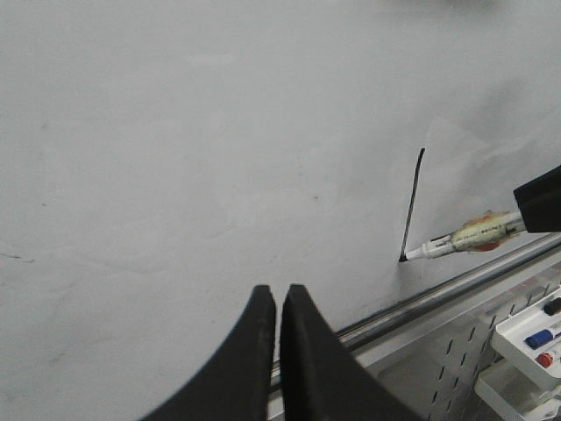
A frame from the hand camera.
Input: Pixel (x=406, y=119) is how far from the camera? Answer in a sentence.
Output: Pixel (x=406, y=119) lies at roughly 29.2 cm from the camera.
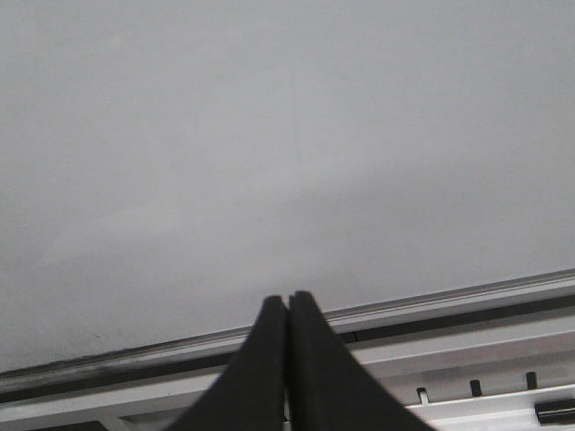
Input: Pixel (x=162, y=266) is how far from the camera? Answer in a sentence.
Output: Pixel (x=162, y=266) lies at roughly 28.8 cm from the camera.
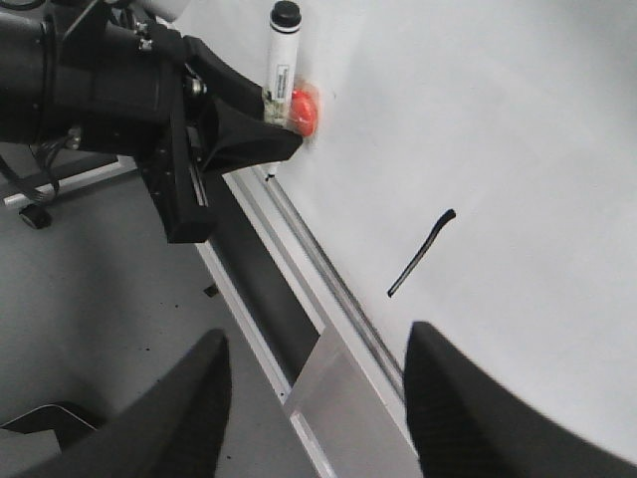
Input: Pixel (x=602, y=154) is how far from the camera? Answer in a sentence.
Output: Pixel (x=602, y=154) lies at roughly 15.0 cm from the camera.
